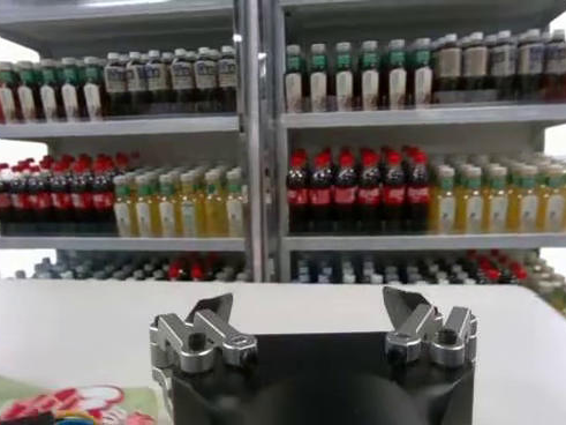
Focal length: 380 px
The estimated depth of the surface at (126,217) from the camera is 1.21 m.
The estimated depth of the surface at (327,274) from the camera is 1.24 m.
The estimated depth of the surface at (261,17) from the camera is 0.96 m.
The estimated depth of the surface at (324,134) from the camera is 1.36 m.
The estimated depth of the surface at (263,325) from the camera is 0.48 m.
